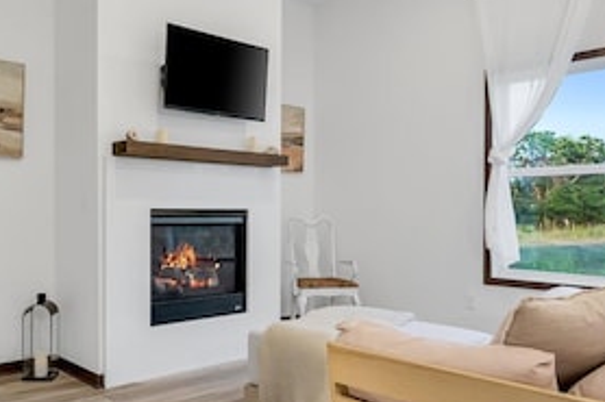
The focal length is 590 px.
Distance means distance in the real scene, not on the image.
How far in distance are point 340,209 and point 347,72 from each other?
4.14ft

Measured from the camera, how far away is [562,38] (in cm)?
421

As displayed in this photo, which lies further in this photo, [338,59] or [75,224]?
[338,59]

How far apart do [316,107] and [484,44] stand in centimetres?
174

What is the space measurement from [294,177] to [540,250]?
2.19 meters

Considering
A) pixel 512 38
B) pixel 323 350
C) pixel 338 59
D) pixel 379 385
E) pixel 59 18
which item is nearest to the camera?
pixel 379 385

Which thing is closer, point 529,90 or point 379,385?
point 379,385

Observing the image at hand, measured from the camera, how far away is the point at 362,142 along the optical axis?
17.7 feet

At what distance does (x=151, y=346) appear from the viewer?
3670mm

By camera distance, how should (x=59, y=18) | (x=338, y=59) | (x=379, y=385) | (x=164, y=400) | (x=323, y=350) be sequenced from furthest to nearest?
(x=338, y=59) > (x=59, y=18) > (x=164, y=400) > (x=323, y=350) > (x=379, y=385)

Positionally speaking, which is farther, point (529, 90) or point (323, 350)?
point (529, 90)

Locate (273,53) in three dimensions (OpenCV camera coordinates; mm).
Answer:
(-257, -1128, 4520)

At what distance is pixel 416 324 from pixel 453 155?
210 cm

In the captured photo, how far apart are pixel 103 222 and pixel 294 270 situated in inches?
85.2

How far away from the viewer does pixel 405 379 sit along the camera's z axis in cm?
181

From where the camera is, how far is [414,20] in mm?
5085

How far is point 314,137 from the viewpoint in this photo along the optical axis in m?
5.82

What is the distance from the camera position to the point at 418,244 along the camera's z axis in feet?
16.4

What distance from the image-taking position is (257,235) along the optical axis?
436 centimetres

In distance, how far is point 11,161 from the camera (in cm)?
365

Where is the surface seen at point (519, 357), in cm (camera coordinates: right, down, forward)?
(56, 42, 166)

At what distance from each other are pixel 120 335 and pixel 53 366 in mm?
656

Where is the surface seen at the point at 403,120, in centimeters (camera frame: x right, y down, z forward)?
(80, -67, 513)
